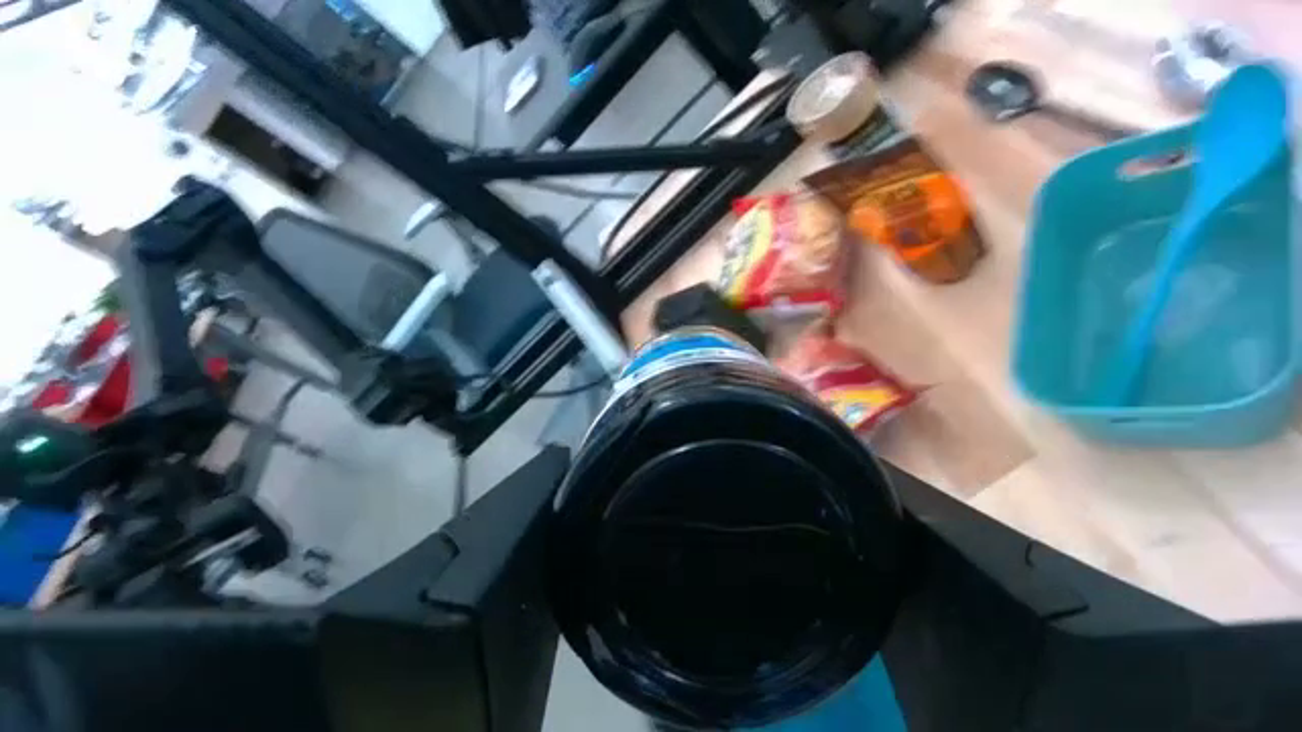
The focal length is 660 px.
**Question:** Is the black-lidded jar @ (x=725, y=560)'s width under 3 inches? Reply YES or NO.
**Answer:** YES

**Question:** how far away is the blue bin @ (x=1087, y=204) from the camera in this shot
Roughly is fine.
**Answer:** 36 centimeters

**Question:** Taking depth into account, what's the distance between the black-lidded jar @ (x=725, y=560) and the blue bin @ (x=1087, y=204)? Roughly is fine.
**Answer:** 39 centimeters

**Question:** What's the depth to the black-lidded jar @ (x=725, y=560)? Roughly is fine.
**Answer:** 8 centimeters

